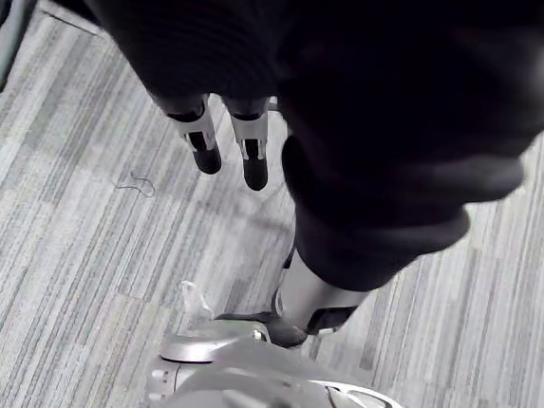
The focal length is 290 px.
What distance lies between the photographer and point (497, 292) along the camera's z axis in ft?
2.27

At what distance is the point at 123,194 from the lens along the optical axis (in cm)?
60.2

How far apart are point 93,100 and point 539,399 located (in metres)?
1.28

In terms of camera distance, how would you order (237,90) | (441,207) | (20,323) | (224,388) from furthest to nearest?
(20,323)
(224,388)
(237,90)
(441,207)

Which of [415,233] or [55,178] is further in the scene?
[55,178]

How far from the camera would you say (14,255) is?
55.8 centimetres

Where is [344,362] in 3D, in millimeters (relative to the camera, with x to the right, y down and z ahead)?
(159, 352, 606)

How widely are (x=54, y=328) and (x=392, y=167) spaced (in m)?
0.69

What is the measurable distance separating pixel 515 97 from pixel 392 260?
0.05m

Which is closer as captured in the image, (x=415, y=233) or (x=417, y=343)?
(x=415, y=233)

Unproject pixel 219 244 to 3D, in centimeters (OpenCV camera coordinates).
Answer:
(-10.9, 8.6, 60.9)

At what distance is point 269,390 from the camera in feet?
0.50

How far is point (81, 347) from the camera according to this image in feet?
1.79

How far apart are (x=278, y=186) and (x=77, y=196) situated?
39.8 centimetres

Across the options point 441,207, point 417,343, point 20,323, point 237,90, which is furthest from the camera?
point 417,343

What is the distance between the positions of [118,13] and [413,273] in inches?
28.87

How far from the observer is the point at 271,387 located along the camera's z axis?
0.513 ft

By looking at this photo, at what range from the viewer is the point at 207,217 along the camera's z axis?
615 mm

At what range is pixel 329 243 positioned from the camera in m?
0.08

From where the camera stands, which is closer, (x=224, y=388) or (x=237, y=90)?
(x=237, y=90)

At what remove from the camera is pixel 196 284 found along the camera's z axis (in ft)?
1.94

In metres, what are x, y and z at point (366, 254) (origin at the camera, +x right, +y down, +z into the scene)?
(0.026, 0.014, 0.077)

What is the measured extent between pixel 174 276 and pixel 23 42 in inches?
21.79
